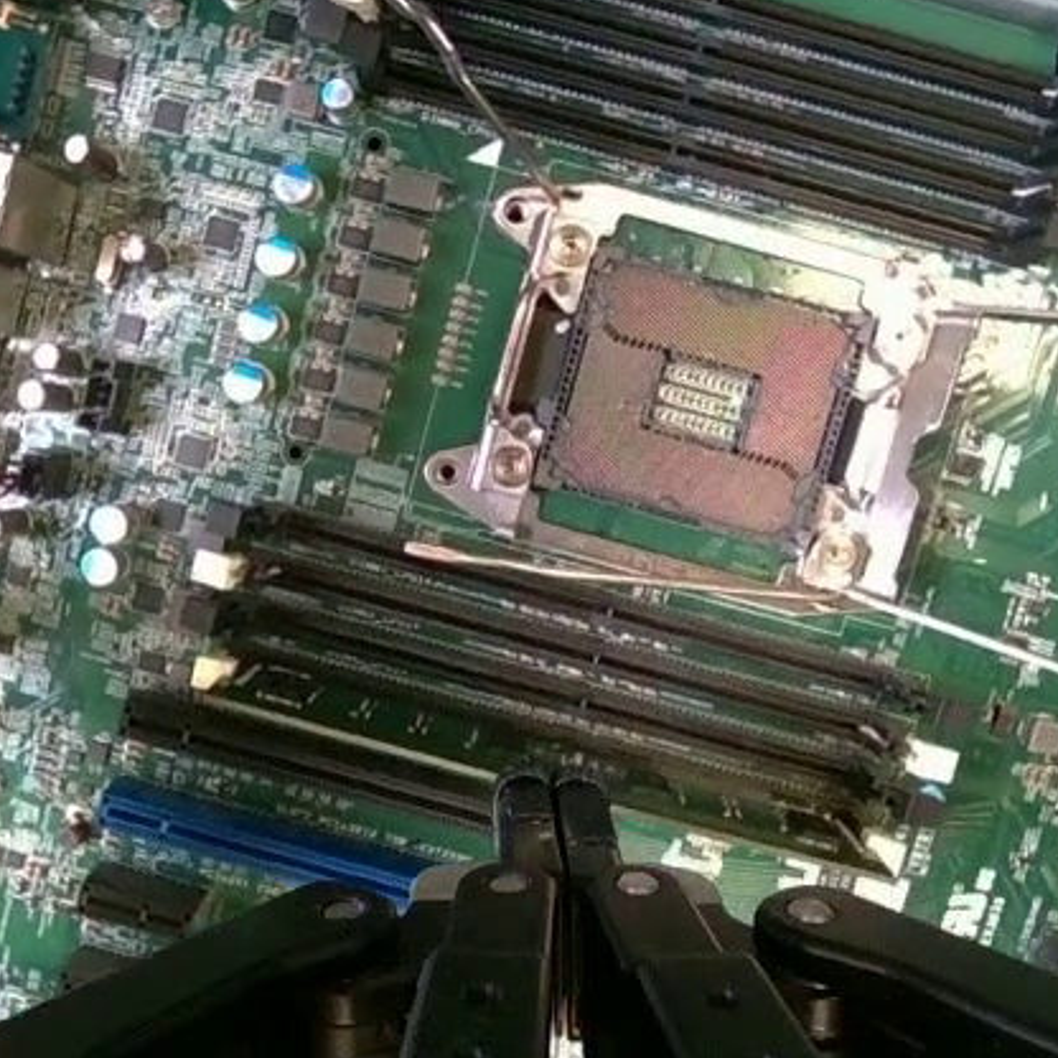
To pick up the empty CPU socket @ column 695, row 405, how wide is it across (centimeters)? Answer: 5.8 cm
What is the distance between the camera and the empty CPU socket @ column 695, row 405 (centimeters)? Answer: 20.9 cm
